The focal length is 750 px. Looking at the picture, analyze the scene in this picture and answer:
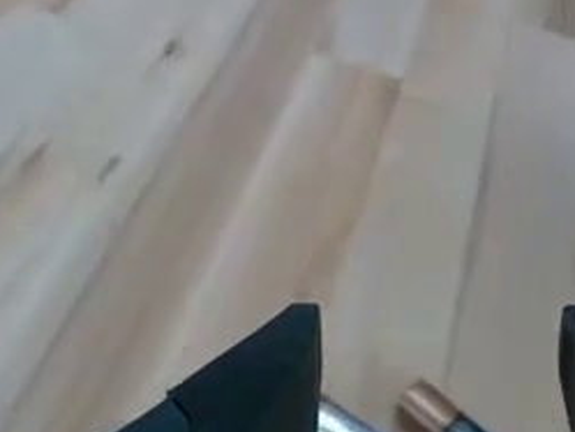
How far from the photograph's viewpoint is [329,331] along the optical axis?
257 mm

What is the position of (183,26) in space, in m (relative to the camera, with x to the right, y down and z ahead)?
(-0.047, -0.089, 0.358)

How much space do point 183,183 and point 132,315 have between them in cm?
6.2

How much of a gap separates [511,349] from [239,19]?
207 mm

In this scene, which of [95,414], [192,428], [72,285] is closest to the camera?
[192,428]

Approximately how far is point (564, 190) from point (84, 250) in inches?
7.82

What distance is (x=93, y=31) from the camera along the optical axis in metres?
0.348

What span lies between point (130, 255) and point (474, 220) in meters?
0.134

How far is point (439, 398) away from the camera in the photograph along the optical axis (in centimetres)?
23.2

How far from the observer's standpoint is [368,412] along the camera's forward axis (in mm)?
238

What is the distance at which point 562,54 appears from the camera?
0.387 m

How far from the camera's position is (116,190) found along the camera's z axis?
287 mm

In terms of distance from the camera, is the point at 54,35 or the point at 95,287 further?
the point at 54,35

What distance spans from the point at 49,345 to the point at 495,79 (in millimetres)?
240

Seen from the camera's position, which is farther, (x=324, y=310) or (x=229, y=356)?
(x=324, y=310)

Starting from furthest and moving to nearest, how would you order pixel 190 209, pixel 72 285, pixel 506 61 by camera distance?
pixel 506 61 > pixel 190 209 > pixel 72 285

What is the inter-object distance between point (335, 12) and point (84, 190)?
16.8 centimetres

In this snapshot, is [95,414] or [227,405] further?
[95,414]

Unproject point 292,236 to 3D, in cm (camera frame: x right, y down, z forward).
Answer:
(0.3, 0.8, 28.3)

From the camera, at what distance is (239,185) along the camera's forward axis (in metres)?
0.296

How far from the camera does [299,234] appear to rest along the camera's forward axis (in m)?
0.284

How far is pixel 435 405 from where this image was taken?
229mm

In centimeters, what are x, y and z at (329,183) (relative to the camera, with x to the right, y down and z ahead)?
(1.8, -1.3, 30.3)
